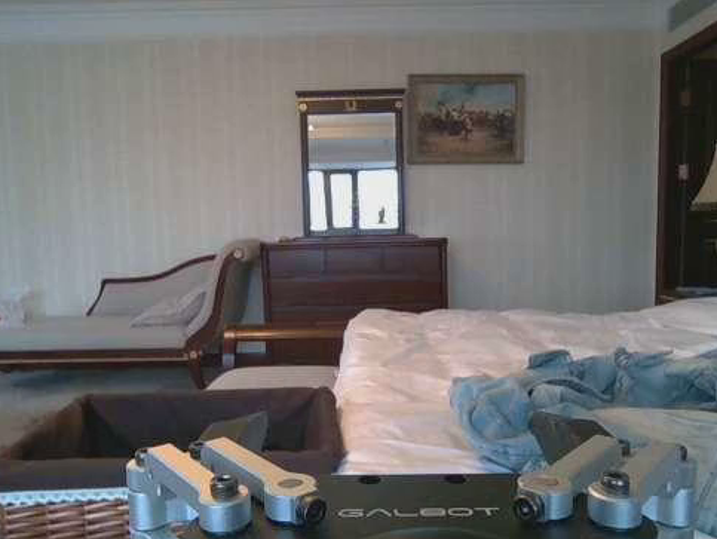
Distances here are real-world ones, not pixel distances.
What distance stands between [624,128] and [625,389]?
3.685 metres

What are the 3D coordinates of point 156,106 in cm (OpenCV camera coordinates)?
(-138.2, -111.9, 407.5)

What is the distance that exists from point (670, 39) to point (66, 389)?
14.847 ft

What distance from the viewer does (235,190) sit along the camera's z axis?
4.106 m

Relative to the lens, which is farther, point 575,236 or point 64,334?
point 575,236

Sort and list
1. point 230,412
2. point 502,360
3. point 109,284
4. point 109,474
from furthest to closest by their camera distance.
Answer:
point 109,284 > point 502,360 > point 230,412 > point 109,474

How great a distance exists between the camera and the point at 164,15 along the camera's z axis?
4039 mm

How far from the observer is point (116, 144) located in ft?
13.415

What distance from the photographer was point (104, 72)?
13.323 ft

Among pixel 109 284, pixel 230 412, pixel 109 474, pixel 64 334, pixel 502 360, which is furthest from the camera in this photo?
pixel 109 284

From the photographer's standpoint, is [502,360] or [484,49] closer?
[502,360]

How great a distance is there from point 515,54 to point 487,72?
229 millimetres

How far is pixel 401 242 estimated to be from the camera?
3653mm

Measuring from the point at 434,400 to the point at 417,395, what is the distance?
35 mm

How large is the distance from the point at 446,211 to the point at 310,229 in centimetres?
95.2

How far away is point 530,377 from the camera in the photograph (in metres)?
0.907

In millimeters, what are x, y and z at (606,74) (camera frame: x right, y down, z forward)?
(1726, -1351, 4066)

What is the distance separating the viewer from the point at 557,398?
0.784 metres

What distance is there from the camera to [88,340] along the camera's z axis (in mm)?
3433

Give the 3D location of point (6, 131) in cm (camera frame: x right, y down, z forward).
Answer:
(-242.0, -94.9, 408.5)

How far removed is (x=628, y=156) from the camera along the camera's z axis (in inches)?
161.30

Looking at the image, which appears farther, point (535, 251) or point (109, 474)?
point (535, 251)

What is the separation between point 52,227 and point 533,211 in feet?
11.059
